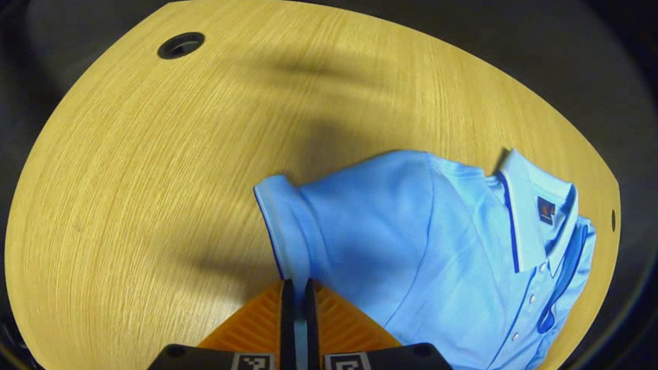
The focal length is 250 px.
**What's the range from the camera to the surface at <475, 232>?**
6.3 in

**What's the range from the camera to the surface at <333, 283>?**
5.5 in

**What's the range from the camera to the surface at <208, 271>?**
5.3 in

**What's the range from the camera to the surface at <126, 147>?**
5.8 in

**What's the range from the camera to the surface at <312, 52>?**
8.2 in

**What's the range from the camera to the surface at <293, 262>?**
5.4 in

